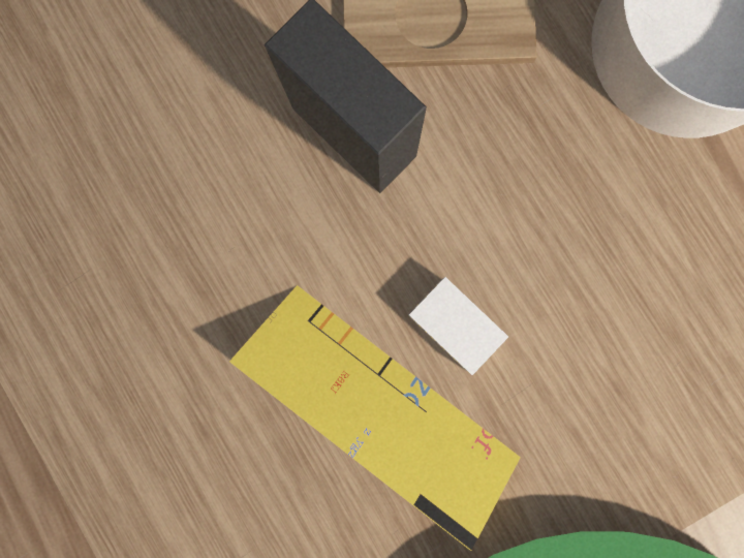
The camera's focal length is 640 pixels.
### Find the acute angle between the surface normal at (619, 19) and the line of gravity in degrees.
89

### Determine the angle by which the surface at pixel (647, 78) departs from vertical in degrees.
1

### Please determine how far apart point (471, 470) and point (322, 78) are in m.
0.212

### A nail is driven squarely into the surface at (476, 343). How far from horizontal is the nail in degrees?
90

